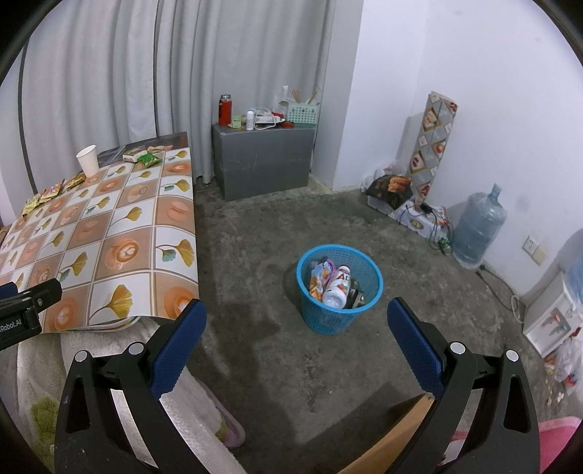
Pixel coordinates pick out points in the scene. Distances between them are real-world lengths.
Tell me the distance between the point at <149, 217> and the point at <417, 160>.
137.2 cm.
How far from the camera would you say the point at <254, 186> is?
125.4 cm.
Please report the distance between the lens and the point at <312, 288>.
58.4 cm.
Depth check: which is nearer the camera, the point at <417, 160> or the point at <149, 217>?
The point at <149, 217>.
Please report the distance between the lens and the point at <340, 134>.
120.8 cm.
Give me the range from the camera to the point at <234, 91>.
110.9 cm.
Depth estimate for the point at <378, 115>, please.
120.5 cm.
